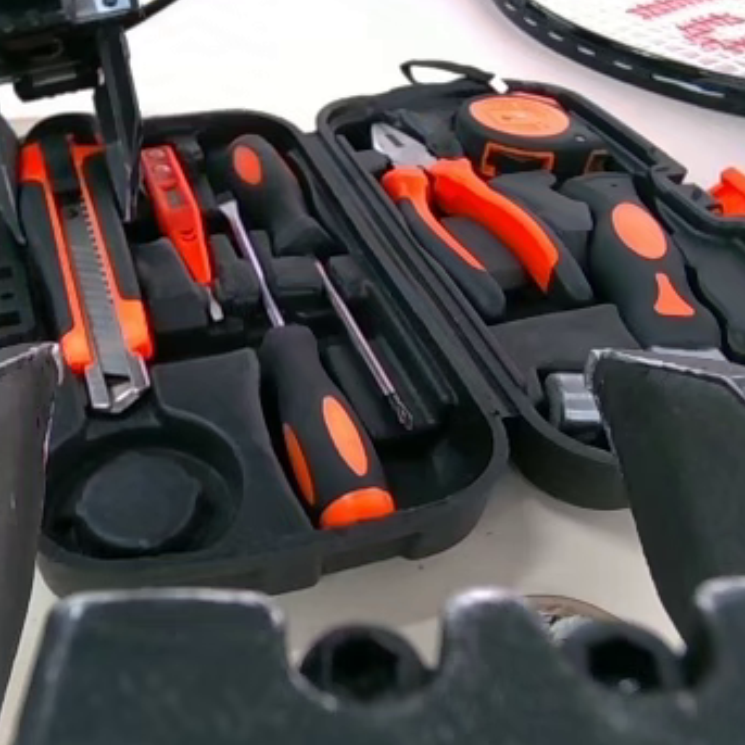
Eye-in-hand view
From where the picture was taken, the screwdriver handle @ <339, 481> is about 9 inches away.
